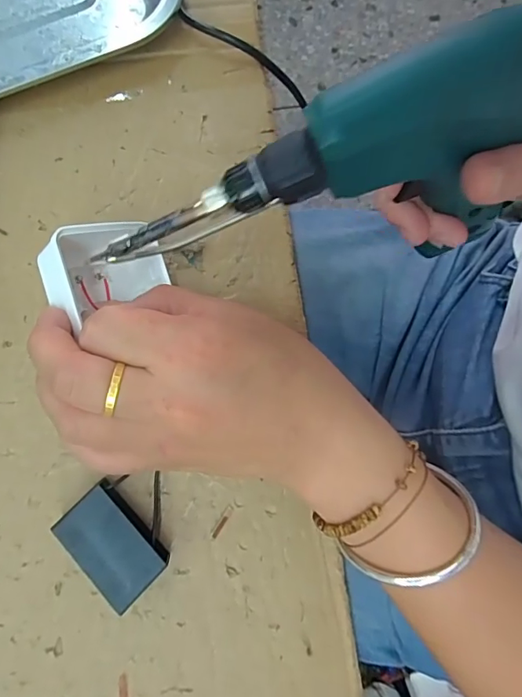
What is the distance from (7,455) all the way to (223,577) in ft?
0.391

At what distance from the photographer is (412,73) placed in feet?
0.470

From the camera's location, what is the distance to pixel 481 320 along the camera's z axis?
365mm

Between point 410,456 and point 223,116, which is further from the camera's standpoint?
point 223,116

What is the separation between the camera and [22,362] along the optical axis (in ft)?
0.743

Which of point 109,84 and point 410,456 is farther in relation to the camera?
point 109,84

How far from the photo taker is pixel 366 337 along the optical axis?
0.425 meters

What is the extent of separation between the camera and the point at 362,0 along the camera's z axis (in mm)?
1172

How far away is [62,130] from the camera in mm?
237

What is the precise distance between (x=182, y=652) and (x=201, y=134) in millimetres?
260

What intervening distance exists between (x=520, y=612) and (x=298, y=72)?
122.5 cm

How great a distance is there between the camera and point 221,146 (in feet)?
0.811

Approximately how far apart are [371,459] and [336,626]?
3.50 inches

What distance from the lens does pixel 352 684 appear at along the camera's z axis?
0.236 meters

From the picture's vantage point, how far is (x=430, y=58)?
0.141m

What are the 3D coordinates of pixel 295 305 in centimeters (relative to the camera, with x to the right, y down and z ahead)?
(1.5, -2.6, 24.6)

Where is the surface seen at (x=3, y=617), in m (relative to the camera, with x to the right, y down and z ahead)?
(-0.122, 0.121, 0.220)

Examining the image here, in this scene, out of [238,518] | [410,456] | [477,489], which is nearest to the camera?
[410,456]

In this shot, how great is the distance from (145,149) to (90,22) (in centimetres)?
9.2

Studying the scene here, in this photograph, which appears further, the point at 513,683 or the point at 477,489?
the point at 477,489

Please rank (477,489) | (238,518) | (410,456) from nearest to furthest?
(410,456), (238,518), (477,489)

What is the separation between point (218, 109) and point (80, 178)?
0.293ft

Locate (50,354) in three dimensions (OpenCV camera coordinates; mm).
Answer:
(-76, 0, 155)
